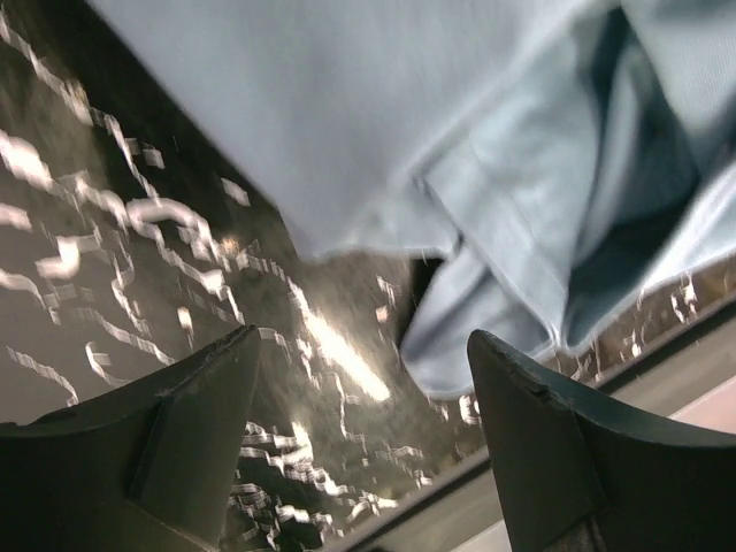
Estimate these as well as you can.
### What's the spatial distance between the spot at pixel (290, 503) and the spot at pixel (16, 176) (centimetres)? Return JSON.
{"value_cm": 25.3}

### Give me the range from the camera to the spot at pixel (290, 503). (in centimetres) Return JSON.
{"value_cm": 30.1}

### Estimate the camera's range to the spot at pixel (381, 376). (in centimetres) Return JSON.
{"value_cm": 25.2}

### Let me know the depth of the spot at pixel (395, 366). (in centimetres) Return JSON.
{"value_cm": 25.1}

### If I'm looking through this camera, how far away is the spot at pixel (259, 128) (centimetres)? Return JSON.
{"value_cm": 12.1}

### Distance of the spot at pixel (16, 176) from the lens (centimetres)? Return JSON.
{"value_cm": 13.2}

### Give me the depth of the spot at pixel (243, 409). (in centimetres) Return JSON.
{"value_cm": 12.9}

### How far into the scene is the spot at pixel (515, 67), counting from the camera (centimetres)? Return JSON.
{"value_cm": 11.6}

